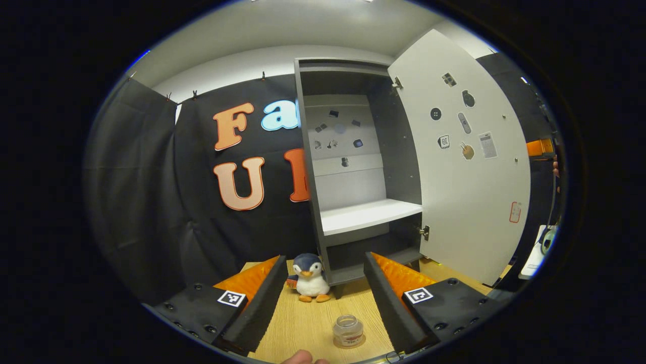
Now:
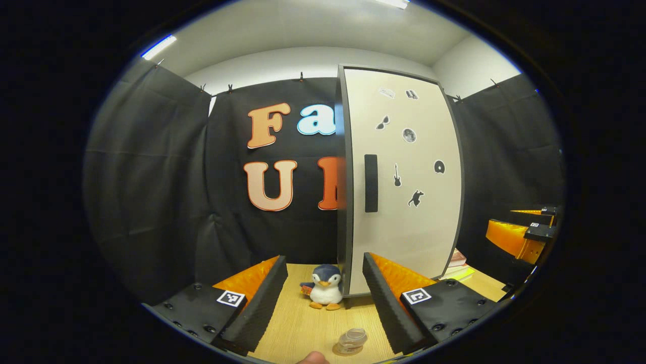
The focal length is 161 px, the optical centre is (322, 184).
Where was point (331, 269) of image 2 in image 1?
[310, 257]
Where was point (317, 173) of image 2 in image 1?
[285, 166]
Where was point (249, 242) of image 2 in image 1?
[230, 245]
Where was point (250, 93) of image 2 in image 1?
[214, 97]
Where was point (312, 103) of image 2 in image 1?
[274, 100]
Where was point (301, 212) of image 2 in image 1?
[274, 207]
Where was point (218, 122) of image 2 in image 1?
[184, 129]
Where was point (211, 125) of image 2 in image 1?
[178, 132]
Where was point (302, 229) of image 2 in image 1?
[278, 224]
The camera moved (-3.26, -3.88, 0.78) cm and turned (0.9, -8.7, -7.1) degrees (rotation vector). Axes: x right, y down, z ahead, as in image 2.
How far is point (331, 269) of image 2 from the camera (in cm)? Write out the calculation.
Match in image 1: (310, 257)
Lens distortion: too large to triangulate
Depth by eye ≈ 46.5 cm
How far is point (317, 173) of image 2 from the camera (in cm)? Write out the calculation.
Match in image 1: (285, 166)
Lens distortion: small
Without the rotation = (285, 166) rotated by (-0.9, 8.7, 7.1) degrees = (312, 166)
Parallax in y = 166 - 173 = -7 px, too small to triangulate
Depth by eye ≈ 85.9 cm
